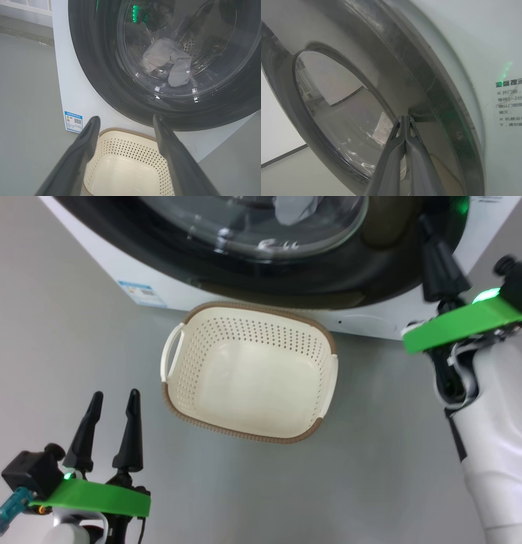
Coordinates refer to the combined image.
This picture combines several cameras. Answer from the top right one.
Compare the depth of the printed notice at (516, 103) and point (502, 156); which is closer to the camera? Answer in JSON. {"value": "printed notice at (516, 103)"}
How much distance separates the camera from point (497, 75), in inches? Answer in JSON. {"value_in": 3.6}
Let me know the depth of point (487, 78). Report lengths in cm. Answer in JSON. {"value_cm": 9.6}
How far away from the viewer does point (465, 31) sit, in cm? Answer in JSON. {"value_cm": 9.2}
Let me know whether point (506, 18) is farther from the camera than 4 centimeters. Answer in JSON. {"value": true}
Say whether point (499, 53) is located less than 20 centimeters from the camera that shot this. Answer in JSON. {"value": true}
